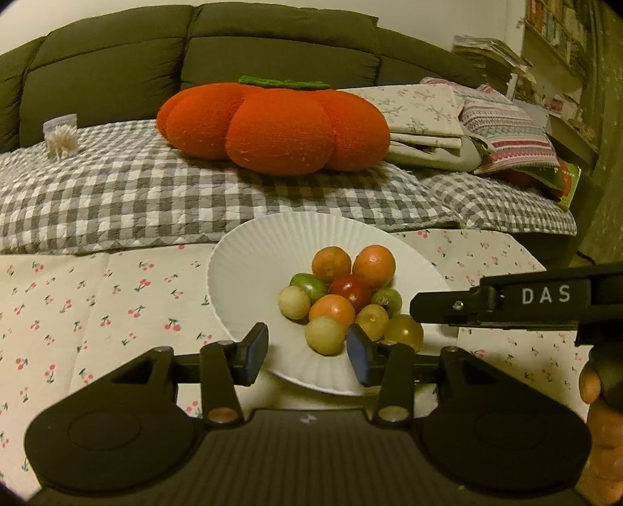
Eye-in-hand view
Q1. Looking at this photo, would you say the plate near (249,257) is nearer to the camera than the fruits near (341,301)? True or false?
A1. False

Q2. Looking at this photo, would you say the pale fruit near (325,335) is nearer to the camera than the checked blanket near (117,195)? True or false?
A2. True

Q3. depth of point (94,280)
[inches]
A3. 9.3

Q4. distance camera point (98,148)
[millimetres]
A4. 391

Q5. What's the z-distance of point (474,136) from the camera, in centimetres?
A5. 50.5

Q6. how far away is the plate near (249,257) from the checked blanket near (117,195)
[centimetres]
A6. 18.4

